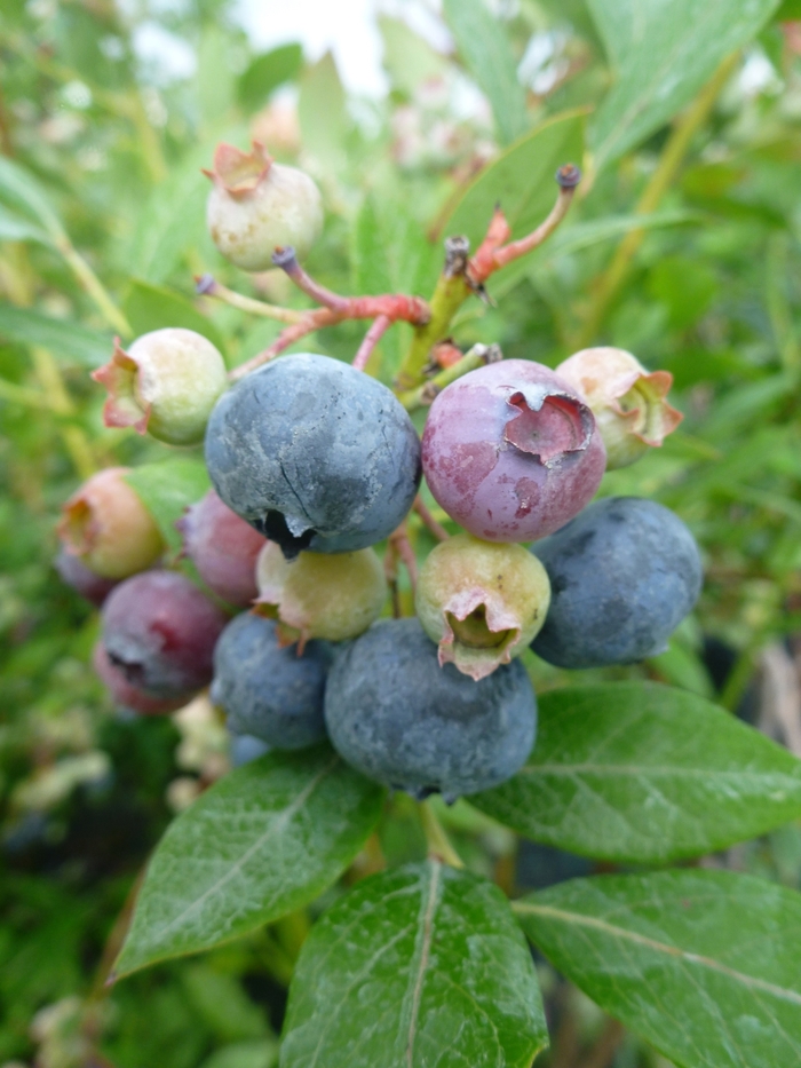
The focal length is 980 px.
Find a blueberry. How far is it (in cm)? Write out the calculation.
Pixel: (314, 456)
Opposite edges: (215, 408), (412, 499)
Apparent size = √((412 − 215)² + (499 − 408)²) = 217 px
True size ≈ 1.6 cm
Depth = focal length × true size / apparent size = 980 × 1.6 / 217 = 7.2 cm
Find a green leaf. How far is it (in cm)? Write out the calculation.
Pixel: (250, 852)
Opposite edges: (117, 964), (357, 774)
Apparent size = √((357 − 117)² + (964 − 774)²) = 306 px
True size ≈ 2.9 cm
Depth = focal length × true size / apparent size = 980 × 2.9 / 306 = 9.3 cm
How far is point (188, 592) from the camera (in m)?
0.104
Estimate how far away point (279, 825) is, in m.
0.094
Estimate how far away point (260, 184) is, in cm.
8.7
